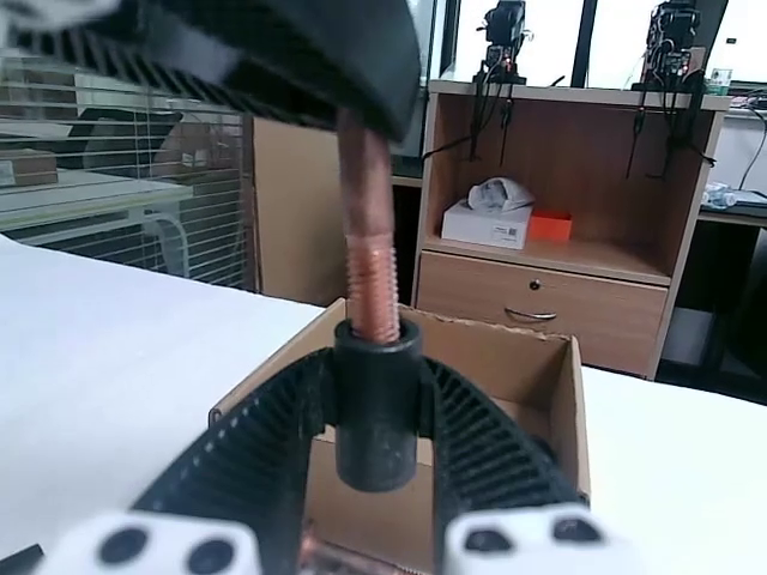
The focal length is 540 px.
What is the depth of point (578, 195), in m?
1.09
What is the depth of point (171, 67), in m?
0.10
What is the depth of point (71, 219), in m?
0.82
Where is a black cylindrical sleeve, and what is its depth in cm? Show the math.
Position in the image: (376, 415)
Opposite edges: (337, 406), (418, 405)
Span in pixels = √((418 − 337)² + (406 − 405)²) = 81 px
Physical span ≈ 1.8 cm
Depth = focal length × physical span / span in pixels = 540 × 1.8 / 81 = 12.0 cm
